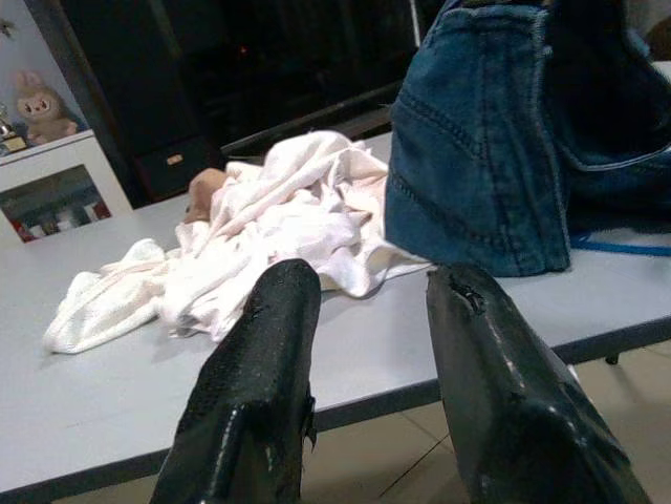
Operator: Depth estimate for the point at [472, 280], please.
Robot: 79 millimetres from the camera.
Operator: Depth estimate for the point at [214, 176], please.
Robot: 506 millimetres from the camera.
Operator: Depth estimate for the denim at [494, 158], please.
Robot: 240 millimetres from the camera.
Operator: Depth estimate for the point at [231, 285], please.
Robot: 346 millimetres from the camera.
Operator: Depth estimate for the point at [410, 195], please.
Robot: 305 millimetres from the camera.
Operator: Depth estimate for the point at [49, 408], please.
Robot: 301 millimetres from the camera.
